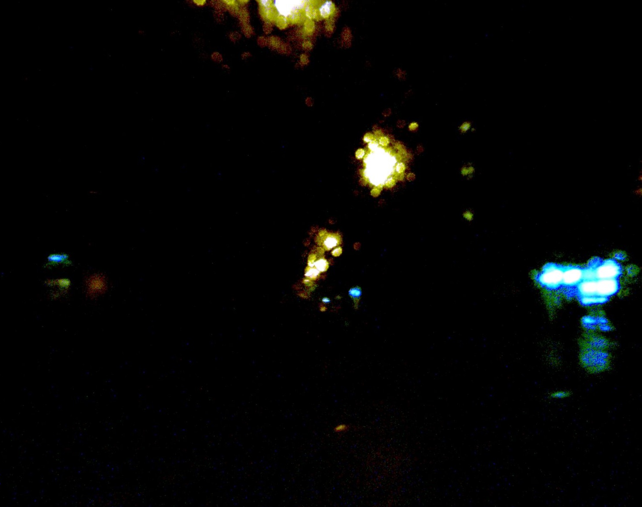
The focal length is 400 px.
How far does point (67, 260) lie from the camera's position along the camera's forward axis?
649 inches

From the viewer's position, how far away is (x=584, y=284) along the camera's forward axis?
1709cm

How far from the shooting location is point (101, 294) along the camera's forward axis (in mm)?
16628

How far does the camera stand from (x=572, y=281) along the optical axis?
17045 mm

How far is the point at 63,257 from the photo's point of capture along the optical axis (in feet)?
53.6

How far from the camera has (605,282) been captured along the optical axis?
52.2ft

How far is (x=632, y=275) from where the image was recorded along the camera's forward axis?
1444cm

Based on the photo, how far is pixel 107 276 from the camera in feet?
55.3

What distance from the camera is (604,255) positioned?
1604 centimetres
